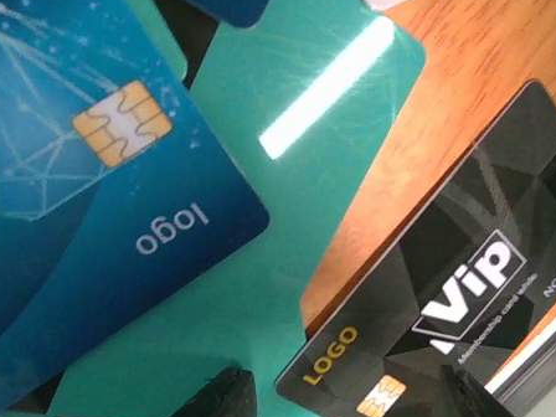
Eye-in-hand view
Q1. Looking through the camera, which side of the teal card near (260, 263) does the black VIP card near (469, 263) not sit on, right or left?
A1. Left

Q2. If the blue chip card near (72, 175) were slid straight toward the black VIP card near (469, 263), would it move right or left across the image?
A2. Right

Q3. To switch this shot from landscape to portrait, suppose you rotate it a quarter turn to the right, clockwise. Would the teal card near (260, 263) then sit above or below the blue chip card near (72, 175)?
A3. Below

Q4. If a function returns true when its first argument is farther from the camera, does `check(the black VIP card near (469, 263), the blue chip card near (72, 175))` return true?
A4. Yes

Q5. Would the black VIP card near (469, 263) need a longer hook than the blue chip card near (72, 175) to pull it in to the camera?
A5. Yes

